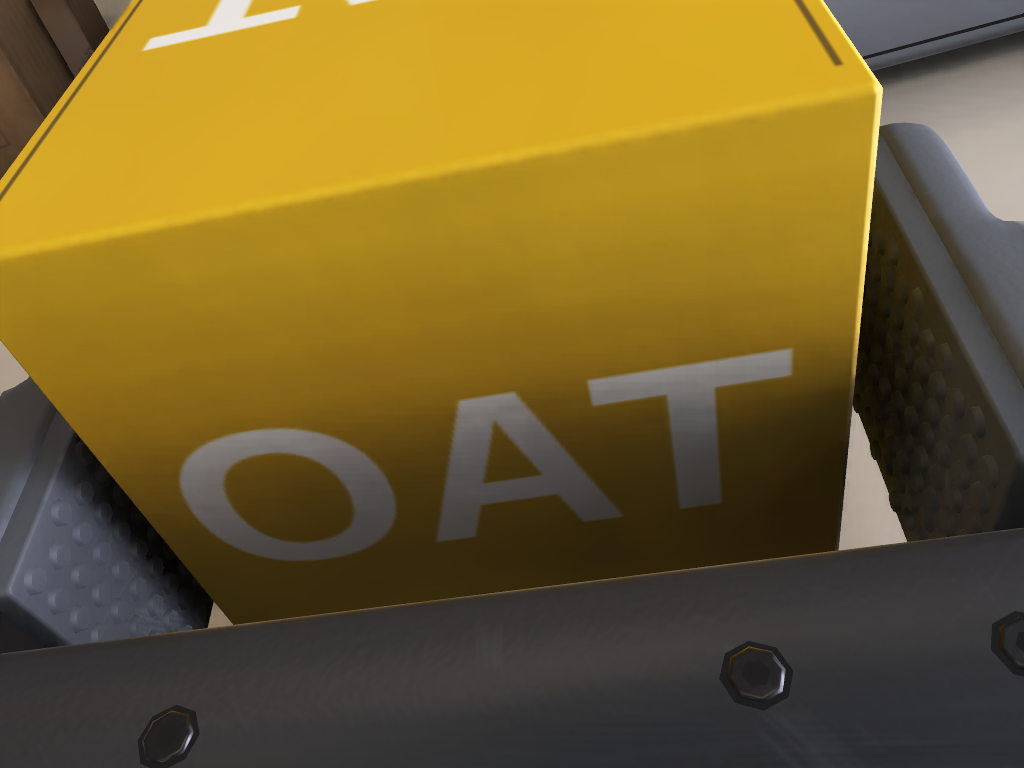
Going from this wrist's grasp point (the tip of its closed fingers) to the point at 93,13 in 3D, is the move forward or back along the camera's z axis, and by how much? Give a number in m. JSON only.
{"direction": "forward", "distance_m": 0.352}

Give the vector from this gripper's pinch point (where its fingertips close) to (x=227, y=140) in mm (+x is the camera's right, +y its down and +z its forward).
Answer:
(-25, -10, -49)

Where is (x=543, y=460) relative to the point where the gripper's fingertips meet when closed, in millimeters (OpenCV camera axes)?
(4, 20, -35)

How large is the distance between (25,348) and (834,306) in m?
0.07

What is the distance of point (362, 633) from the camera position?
6.9 cm

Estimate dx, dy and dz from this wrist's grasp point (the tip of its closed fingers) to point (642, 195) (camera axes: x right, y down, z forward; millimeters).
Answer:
(12, -3, -58)

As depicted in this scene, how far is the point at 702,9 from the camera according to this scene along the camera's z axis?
81mm

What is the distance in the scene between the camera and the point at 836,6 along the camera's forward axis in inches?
11.15

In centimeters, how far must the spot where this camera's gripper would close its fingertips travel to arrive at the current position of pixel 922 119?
22.0

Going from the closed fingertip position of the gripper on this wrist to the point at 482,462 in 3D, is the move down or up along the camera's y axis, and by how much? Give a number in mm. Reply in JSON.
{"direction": "down", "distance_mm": 21}

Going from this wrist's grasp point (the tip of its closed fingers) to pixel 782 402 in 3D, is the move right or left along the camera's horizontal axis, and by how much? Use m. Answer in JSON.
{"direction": "right", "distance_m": 0.028}

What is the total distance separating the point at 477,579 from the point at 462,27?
6.5 cm

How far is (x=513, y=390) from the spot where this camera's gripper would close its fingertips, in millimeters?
44

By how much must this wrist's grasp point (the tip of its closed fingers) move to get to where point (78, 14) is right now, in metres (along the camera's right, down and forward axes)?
(-0.223, -0.179, 0.327)

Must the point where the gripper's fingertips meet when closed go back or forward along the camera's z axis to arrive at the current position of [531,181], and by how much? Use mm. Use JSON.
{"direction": "back", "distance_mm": 59}

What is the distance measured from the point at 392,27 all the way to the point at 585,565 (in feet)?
0.22

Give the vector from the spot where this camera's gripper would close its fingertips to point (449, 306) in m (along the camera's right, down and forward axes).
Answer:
(-0.005, 0.005, -0.050)

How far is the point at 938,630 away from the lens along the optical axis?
60 mm

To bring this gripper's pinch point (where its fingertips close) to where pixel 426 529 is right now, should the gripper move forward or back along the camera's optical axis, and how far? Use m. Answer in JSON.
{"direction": "back", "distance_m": 0.027}

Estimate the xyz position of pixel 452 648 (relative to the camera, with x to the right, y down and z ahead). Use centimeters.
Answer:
(-0.4, 2.0, 6.6)
